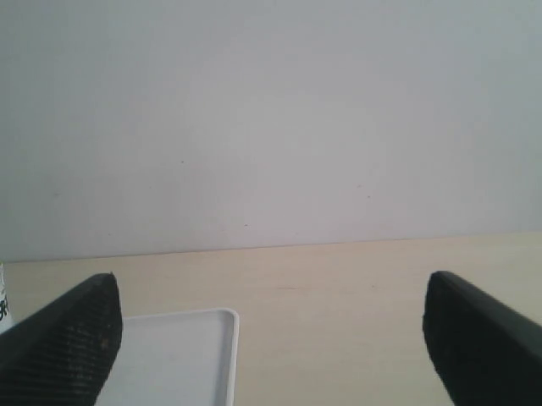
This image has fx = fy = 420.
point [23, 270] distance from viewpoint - 29.4 inches
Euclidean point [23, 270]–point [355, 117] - 24.8 inches
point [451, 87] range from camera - 24.3 inches
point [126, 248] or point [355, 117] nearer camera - point [355, 117]
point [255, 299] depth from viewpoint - 22.8 inches
